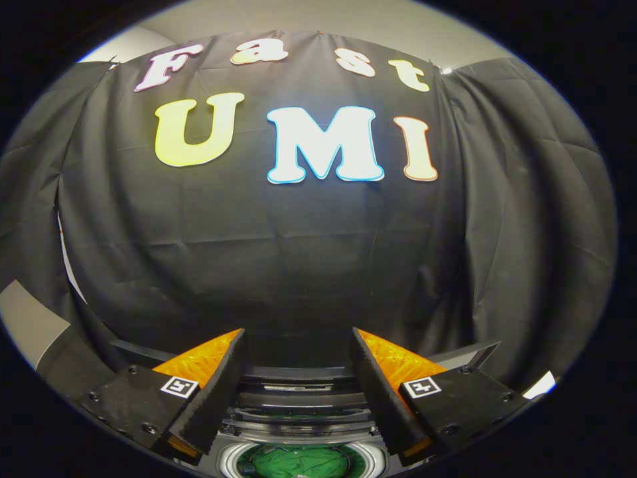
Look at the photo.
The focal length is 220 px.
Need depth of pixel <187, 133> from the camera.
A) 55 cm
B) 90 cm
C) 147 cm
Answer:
A)
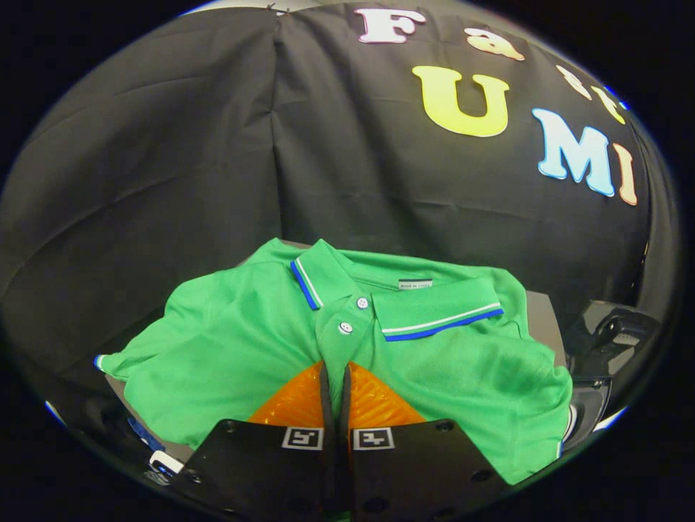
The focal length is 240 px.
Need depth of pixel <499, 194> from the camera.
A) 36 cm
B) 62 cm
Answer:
B)
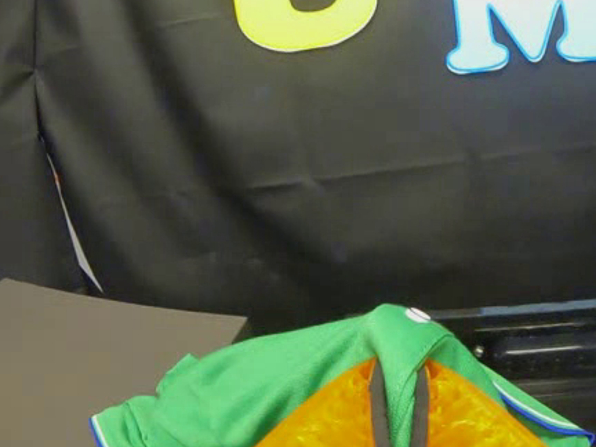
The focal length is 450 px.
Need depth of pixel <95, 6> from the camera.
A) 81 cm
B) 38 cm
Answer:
A)
